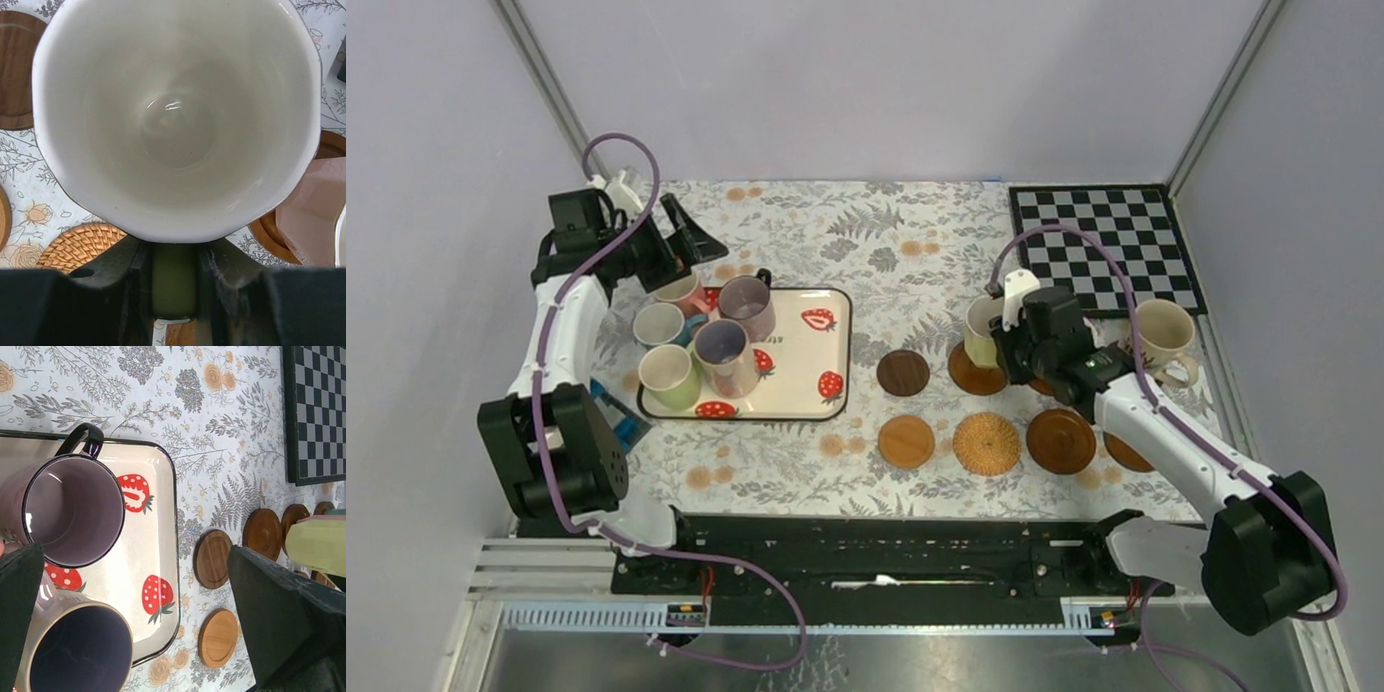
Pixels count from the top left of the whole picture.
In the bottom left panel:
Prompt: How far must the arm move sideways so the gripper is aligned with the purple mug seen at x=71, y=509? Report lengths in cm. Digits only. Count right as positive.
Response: -6.9

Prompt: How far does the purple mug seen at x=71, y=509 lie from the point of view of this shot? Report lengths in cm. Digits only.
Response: 33.7

